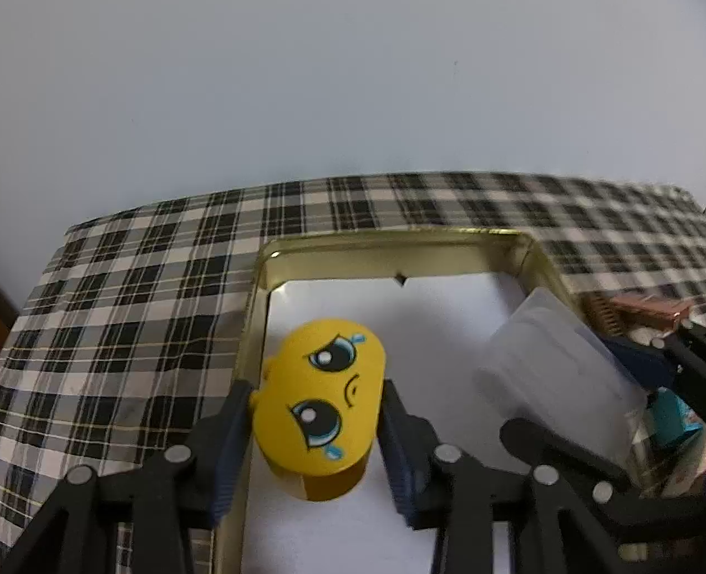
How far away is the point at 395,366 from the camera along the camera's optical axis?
0.198m

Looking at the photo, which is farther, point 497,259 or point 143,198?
point 143,198

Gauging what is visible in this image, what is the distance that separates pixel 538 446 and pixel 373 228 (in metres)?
0.245

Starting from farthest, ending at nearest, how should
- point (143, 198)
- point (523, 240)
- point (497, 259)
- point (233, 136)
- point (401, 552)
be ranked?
1. point (143, 198)
2. point (233, 136)
3. point (497, 259)
4. point (523, 240)
5. point (401, 552)

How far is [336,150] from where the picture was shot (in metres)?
0.352

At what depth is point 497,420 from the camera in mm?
172

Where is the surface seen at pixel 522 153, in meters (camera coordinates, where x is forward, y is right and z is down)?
(0.373, 0.221, -0.170)

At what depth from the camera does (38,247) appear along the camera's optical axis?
1.167 ft

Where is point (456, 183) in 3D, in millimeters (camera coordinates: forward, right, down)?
(364, 120, -118)

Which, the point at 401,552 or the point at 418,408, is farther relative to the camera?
the point at 418,408

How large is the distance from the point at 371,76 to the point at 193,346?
0.299 metres

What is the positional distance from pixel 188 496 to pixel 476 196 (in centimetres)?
36.5

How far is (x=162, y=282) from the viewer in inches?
10.24

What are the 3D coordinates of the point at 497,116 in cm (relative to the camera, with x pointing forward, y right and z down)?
(33.6, 17.4, -19.9)

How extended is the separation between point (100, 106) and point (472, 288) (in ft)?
1.352

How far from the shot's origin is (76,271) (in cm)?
27.5

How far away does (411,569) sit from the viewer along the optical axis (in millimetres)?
118

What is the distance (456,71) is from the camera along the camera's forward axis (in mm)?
297

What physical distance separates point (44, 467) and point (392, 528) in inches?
9.16

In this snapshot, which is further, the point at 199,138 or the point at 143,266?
the point at 199,138

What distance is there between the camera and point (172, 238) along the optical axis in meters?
0.305

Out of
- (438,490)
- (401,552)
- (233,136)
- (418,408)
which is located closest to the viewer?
(438,490)

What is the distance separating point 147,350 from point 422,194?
0.296m
